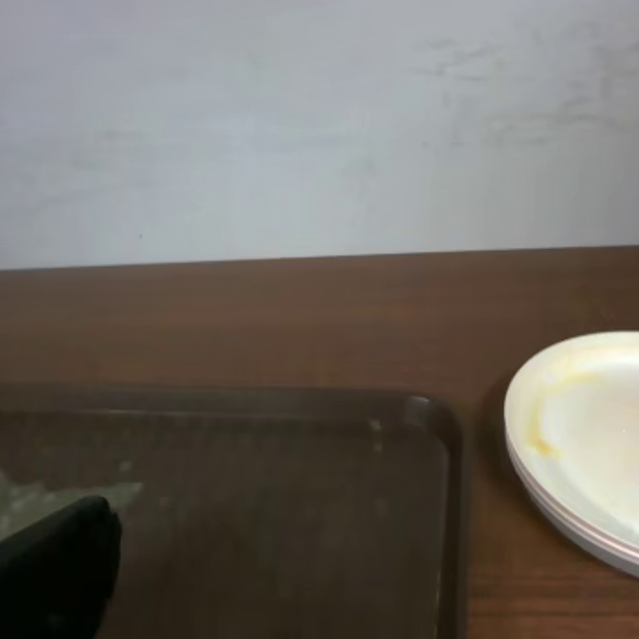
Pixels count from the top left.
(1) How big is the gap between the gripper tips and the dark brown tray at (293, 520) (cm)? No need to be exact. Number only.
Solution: 24
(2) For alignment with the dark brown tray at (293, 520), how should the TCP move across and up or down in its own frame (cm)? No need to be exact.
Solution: left 5 and down 16
